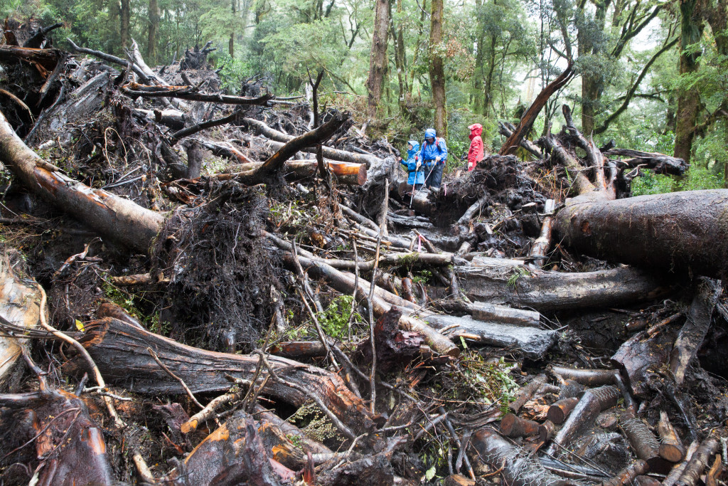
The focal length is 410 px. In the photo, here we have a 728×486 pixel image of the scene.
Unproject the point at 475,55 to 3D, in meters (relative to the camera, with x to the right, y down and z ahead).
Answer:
(6.29, -10.50, 22.78)

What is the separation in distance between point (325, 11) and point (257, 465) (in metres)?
27.7

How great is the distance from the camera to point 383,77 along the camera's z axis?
570 inches

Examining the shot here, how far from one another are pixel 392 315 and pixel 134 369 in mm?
2055

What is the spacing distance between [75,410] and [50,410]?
0.15m

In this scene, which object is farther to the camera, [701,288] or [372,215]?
[372,215]

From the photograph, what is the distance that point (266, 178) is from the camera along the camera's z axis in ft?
13.0

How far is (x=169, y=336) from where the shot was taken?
12.4 ft

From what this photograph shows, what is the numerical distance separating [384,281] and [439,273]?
33.5 inches

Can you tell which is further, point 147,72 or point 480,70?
point 480,70

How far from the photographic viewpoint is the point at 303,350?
3607 mm

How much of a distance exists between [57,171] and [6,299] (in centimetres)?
161

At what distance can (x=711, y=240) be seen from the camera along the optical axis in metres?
3.70

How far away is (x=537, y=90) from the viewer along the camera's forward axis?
41.0 metres

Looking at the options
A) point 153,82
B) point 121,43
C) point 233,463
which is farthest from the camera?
point 121,43

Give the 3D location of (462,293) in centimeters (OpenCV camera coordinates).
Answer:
(124, 64, 511)

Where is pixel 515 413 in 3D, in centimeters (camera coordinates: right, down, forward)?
(123, 139, 331)

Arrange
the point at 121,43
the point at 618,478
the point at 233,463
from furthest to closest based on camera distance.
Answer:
the point at 121,43 → the point at 618,478 → the point at 233,463

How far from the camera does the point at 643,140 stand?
17.6m

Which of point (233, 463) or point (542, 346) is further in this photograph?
point (542, 346)

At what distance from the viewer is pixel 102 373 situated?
3078 millimetres

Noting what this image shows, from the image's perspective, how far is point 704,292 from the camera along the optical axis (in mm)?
3984

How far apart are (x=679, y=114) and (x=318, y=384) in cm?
1322
